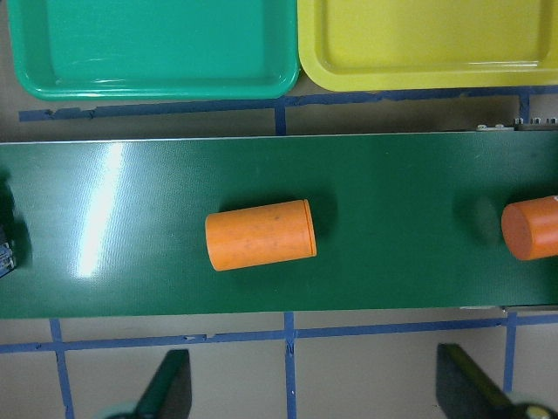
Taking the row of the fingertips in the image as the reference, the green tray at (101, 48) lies above it.
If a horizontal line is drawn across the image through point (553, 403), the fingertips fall above it.
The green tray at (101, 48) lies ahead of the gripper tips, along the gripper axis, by 9.1 inches.
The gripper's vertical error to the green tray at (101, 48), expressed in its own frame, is 7.4 inches up.
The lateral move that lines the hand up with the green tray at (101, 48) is 7.0 inches left.
